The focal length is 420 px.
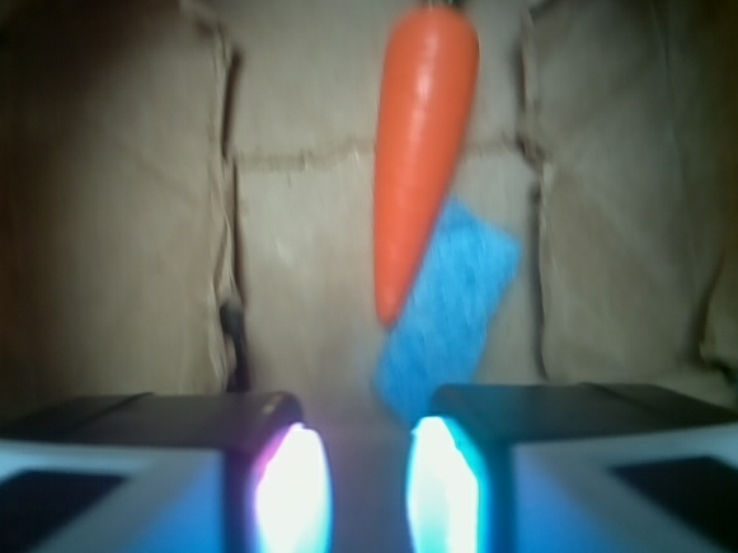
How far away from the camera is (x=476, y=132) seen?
14.4cm

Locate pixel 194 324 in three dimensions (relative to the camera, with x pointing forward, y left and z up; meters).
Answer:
(0.145, 0.062, -0.017)

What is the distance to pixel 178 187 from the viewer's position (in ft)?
0.47

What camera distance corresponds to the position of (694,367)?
142 mm

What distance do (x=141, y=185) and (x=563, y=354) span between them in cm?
15.9

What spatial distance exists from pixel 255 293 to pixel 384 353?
0.164ft

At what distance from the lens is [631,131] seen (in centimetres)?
14.1

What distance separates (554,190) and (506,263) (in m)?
0.04

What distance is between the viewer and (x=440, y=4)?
13.1cm

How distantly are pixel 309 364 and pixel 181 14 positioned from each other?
0.443ft

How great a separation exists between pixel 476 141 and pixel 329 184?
2.07 inches

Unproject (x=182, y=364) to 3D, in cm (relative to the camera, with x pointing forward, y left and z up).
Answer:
(14.6, 6.7, -3.2)

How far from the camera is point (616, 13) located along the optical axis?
13.7 cm

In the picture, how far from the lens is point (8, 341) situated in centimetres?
14.5

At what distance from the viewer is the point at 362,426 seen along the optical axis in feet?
0.48

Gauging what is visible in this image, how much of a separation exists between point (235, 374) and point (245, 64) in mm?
111

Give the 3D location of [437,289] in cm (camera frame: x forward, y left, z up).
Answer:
(12.9, -2.1, -0.4)

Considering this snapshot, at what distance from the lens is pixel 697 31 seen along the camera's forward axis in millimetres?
129
